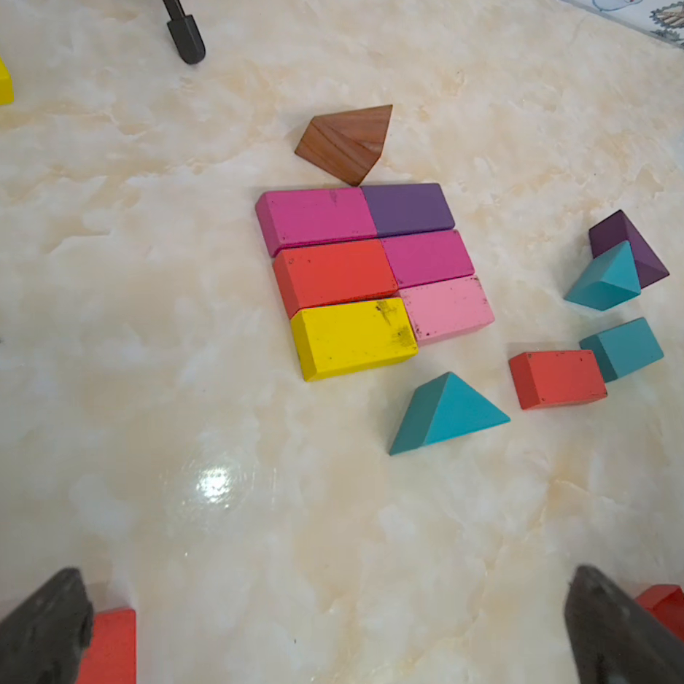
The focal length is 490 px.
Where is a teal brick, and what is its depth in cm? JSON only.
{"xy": [607, 284], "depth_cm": 32.4}
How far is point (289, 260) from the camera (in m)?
0.24
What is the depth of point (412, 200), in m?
0.29
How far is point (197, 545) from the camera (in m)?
0.19
